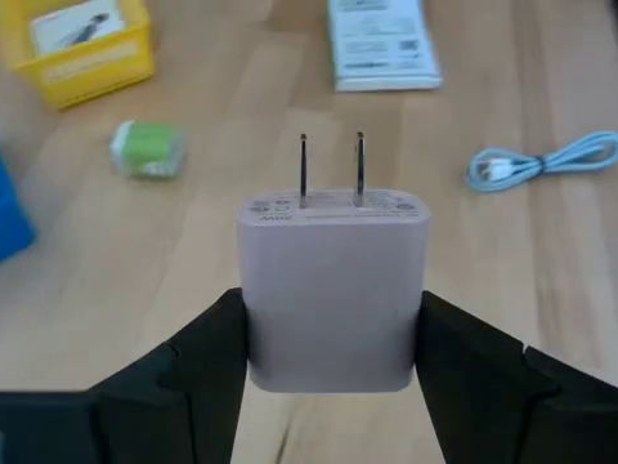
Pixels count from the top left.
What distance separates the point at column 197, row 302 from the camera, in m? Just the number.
0.261
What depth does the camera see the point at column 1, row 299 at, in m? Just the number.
0.257
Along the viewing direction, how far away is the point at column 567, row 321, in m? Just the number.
0.265
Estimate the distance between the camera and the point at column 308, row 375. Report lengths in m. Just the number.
0.096
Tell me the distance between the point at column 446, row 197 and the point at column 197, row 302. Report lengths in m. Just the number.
0.190
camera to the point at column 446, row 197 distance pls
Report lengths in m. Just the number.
0.309
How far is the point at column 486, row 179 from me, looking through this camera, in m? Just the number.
0.306
